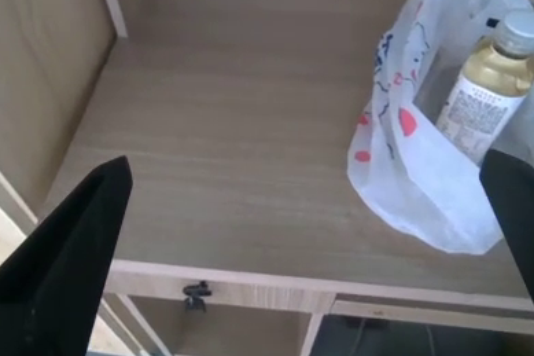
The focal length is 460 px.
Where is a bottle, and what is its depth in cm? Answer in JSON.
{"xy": [501, 68], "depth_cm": 38.4}
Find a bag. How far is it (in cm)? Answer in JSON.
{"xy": [413, 175], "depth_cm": 41.8}
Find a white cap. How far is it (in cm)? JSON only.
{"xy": [523, 28], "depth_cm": 36.3}
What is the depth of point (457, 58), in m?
0.56
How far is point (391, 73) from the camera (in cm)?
45.4
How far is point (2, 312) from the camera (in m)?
0.08
